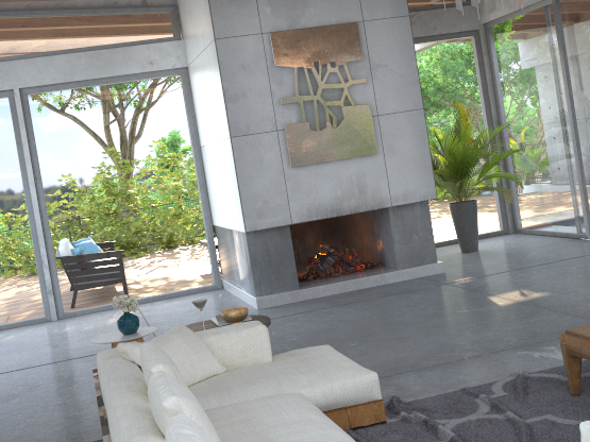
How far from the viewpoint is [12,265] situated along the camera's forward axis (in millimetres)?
10834

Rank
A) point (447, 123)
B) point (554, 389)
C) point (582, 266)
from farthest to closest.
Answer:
point (447, 123) → point (582, 266) → point (554, 389)

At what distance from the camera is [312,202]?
9.42 metres

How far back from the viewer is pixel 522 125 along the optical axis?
1154cm

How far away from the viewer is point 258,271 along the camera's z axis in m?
9.45

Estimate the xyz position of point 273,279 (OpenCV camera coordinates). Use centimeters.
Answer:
(-21, 59, 949)

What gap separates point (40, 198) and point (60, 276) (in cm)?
93

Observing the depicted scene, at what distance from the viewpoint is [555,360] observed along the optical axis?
5599 mm

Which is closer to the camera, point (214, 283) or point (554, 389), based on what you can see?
point (554, 389)

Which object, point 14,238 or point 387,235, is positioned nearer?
point 387,235

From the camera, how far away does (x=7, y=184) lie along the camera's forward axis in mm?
10791

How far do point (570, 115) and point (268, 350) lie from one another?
243 inches

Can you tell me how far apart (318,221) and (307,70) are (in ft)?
8.94

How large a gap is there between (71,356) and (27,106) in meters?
3.62

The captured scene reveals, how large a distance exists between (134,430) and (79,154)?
7.84m

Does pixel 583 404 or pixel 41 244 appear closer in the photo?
pixel 583 404

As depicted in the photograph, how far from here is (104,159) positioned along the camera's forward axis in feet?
36.2

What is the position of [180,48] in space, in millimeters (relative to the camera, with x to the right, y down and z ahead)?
(-1360, -2050, 11137)

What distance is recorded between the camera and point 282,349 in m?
7.23

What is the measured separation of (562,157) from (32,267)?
20.4ft

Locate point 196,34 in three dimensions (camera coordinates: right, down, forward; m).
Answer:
(-1.07, -2.02, 10.17)

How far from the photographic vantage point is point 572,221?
10780 millimetres

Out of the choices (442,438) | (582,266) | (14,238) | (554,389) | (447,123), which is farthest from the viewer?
(447,123)
